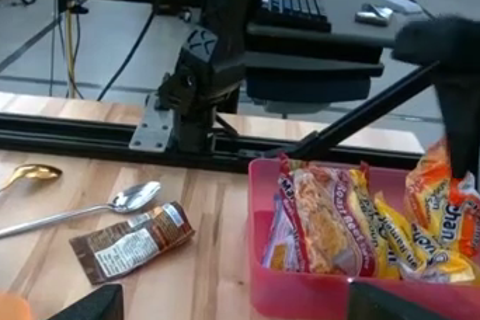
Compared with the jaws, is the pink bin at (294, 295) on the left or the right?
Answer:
Right, judging by the image.
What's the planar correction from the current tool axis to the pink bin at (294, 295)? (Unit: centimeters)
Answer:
It's 7.6 cm to the right and 14.6 cm down.
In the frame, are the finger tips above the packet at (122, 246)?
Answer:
No.
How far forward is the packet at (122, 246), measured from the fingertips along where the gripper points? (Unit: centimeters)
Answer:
Something like 35.2 cm.
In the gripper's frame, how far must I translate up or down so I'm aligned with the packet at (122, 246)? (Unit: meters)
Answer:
The TCP, moving up or down in the end effector's frame to center on the packet at (122, 246), needs to go 0.136 m down.
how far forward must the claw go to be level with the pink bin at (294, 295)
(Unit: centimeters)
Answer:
The pink bin at (294, 295): 26.5 cm.
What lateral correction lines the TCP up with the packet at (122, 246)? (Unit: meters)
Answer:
0.090 m to the left, approximately.
